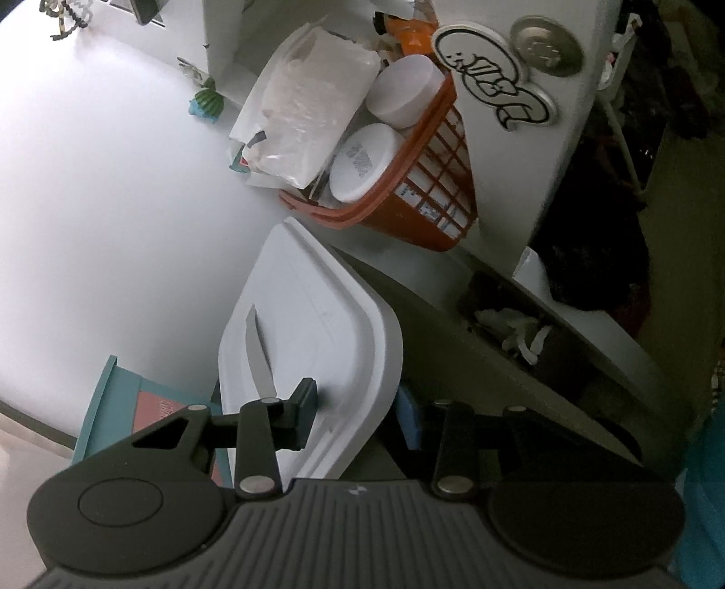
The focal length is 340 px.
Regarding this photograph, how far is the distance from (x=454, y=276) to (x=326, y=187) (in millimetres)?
369

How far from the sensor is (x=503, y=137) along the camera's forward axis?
9.4cm

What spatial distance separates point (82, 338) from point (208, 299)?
215mm

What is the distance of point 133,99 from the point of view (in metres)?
0.28

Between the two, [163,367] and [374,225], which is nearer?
[374,225]

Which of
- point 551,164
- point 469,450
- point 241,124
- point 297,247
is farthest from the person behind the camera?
point 297,247

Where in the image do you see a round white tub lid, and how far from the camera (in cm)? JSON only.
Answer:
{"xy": [362, 159], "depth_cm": 17.0}

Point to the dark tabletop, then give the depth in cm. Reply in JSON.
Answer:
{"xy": [452, 343], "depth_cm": 20.8}

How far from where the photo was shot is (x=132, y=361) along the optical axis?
41.5 centimetres

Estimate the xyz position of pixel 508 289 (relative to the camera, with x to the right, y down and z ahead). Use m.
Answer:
(0.218, -0.027, 0.457)

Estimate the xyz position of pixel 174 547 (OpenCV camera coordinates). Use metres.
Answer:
(-0.029, 0.038, 0.037)

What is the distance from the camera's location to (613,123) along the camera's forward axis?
13.54 inches

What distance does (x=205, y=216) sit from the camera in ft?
1.26

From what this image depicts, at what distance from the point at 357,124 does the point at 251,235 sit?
0.928 feet

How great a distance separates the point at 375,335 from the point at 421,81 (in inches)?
5.31

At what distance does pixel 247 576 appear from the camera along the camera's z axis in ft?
0.11

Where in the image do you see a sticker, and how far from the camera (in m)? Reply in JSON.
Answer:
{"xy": [493, 85], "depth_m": 0.069}

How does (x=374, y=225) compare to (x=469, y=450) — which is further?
(x=374, y=225)

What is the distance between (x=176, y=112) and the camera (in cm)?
31.1

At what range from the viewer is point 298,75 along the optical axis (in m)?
0.14

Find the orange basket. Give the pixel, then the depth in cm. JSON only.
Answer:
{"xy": [408, 191], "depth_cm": 17.0}
